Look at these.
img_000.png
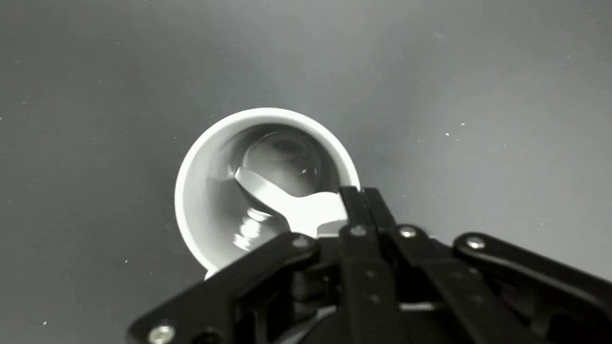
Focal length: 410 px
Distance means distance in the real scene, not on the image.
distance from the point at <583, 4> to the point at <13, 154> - 0.435 m
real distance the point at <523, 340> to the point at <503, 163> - 0.260 m
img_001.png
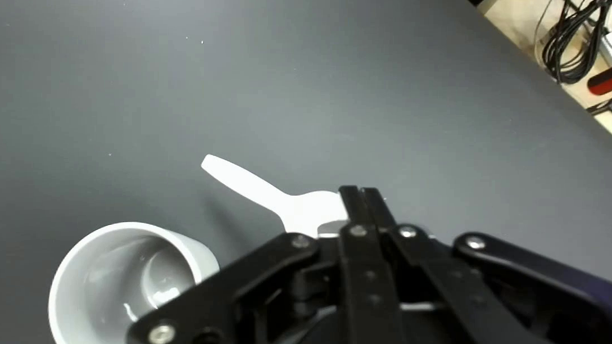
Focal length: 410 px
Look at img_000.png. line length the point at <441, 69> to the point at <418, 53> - 0.020 m
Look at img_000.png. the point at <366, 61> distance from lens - 0.302 m
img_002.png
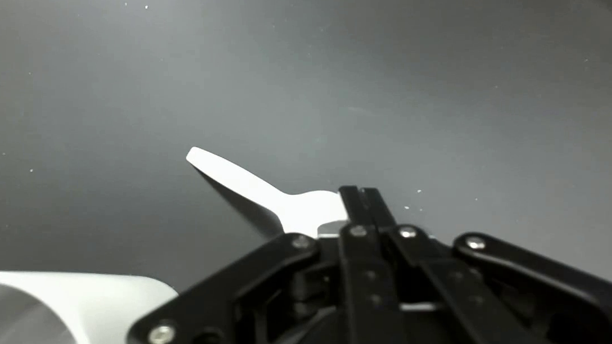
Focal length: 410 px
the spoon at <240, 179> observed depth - 0.257 m
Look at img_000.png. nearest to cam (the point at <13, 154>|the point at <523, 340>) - The point at <523, 340>
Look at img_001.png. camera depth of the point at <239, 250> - 0.357 m
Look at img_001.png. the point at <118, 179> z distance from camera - 0.361 m
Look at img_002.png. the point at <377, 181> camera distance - 0.260 m
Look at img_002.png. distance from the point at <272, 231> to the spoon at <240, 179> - 0.038 m
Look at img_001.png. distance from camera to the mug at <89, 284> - 0.261 m
